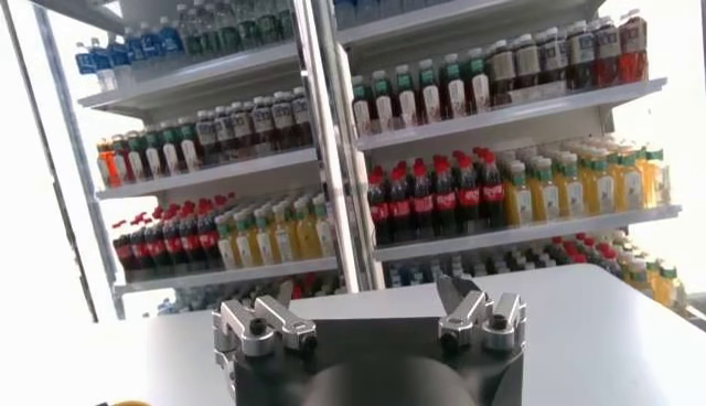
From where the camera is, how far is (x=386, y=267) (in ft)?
4.436

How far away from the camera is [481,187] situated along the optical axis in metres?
1.114

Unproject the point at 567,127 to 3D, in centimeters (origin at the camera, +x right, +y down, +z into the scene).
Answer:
(78.9, -29.9, 136.0)

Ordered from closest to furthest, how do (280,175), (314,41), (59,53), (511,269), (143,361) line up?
(143,361), (314,41), (511,269), (280,175), (59,53)

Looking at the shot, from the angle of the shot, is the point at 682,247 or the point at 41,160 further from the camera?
the point at 41,160

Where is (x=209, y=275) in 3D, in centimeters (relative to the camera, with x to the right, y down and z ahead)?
(-51.5, 23.6, 127.2)

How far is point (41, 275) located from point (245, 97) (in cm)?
189.8

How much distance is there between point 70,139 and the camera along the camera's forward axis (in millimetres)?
2050

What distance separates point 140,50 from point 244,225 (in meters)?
0.739

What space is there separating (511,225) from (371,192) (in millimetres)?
440

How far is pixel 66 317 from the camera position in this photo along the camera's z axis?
228.1 cm

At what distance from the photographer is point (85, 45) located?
132.0cm

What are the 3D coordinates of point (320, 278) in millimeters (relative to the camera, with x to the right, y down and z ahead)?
(-139, 271, 1397)

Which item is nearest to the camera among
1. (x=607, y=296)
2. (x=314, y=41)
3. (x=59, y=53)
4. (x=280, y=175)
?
(x=607, y=296)

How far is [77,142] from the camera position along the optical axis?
2.055 m

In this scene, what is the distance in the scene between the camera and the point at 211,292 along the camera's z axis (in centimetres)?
149.7

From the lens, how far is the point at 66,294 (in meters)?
2.252

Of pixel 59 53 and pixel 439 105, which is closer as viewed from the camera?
pixel 439 105

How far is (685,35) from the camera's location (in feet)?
4.128

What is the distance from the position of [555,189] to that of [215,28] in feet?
3.988

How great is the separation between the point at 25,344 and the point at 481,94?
1.260m

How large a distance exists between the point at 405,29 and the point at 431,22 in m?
0.083

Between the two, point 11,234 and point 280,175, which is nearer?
point 280,175
